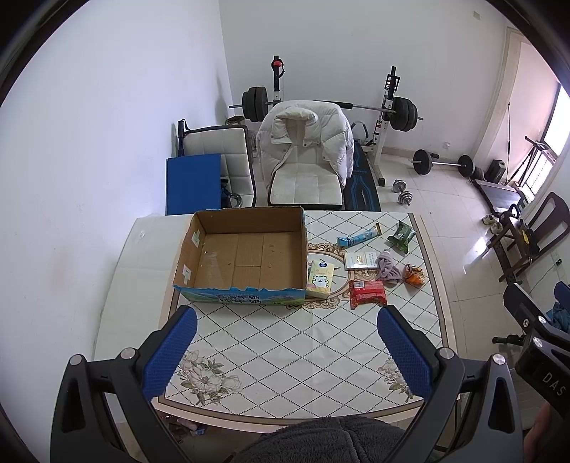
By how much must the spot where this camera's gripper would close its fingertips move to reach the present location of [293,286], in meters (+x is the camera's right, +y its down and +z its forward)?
(0.022, 0.088, 0.455)

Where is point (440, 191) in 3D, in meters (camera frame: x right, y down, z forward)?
(1.633, -0.533, 1.847)

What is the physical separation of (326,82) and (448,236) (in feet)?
5.839

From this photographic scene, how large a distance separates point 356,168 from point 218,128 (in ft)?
3.962

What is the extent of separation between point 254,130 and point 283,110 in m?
0.940

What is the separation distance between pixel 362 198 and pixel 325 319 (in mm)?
1290

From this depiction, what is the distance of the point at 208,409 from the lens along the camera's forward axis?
0.403 m

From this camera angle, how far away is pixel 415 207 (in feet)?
5.619

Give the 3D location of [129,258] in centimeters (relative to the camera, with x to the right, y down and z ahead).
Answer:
(-58.5, 6.5, 66.7)

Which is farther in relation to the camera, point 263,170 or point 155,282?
point 263,170

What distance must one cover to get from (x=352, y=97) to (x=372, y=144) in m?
0.547

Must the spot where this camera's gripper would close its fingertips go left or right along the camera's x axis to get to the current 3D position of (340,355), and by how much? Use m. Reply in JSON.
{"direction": "right", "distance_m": 0.138}

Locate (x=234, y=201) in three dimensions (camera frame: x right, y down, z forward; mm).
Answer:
(-290, -231, 1214)

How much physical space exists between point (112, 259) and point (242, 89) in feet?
6.329

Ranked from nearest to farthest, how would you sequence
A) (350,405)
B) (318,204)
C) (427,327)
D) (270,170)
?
(350,405) → (427,327) → (318,204) → (270,170)

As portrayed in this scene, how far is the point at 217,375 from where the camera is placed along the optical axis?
1.504ft

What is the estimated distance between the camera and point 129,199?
28.46 inches

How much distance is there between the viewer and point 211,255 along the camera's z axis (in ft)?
2.151

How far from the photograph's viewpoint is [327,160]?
4.262 ft

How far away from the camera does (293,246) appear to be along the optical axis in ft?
2.175

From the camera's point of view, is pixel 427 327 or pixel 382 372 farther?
pixel 427 327

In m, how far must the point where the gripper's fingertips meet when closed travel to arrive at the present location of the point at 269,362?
0.439

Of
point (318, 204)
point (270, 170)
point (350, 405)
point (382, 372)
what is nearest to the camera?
point (350, 405)

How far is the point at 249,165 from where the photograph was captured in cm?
111.7

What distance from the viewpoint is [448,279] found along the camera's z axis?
1299 millimetres

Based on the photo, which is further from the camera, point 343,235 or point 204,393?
point 343,235

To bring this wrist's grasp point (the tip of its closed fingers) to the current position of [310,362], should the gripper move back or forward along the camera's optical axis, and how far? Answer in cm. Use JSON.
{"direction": "forward", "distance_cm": 34.6}
